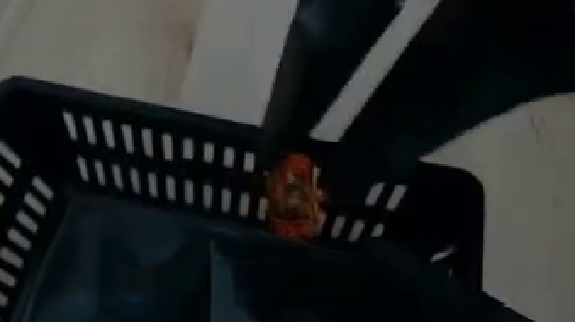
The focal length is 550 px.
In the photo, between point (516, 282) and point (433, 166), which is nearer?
point (433, 166)

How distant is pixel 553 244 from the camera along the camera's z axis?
0.223 metres

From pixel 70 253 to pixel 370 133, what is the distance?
4.63 inches

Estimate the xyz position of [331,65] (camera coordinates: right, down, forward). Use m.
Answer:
(0.010, -0.022, 0.130)

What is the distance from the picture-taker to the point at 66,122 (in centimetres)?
18.0

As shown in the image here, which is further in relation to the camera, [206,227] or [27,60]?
[27,60]

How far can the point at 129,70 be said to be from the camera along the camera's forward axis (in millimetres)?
236

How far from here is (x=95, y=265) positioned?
193 mm

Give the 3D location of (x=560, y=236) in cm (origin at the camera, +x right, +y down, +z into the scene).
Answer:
(10.4, 2.9, 22.5)

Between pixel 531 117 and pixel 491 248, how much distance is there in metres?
0.066

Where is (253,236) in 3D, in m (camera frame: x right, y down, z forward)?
(-0.013, 0.028, 0.206)

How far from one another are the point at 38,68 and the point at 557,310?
226mm

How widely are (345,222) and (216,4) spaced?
12.4 cm

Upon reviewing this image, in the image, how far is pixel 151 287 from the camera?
0.081 meters

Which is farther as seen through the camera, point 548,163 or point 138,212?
point 548,163

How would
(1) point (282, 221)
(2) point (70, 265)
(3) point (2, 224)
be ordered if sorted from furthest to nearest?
(2) point (70, 265) → (3) point (2, 224) → (1) point (282, 221)

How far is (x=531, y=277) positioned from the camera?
0.707ft

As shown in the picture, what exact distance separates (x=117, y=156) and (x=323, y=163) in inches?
3.02

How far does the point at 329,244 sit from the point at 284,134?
3.08 inches

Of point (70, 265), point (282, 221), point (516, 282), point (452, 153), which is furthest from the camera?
point (452, 153)

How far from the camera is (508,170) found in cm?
23.6

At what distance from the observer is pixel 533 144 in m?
0.243

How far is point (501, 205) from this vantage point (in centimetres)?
22.8
